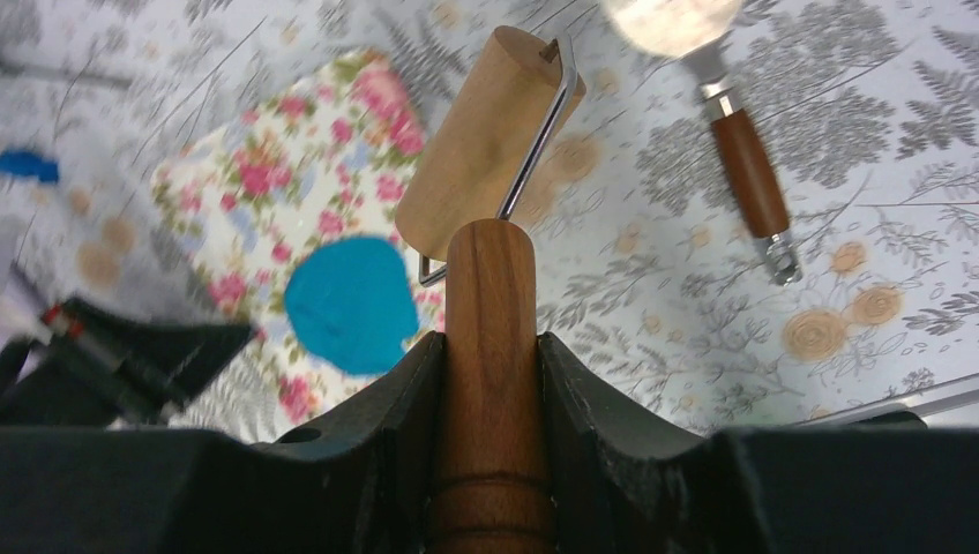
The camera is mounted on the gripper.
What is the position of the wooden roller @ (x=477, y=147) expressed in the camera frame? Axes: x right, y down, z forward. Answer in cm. (-0.6, -4.9, 18.2)
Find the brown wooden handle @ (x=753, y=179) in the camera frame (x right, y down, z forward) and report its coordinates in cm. (15.1, -6.0, 29.0)
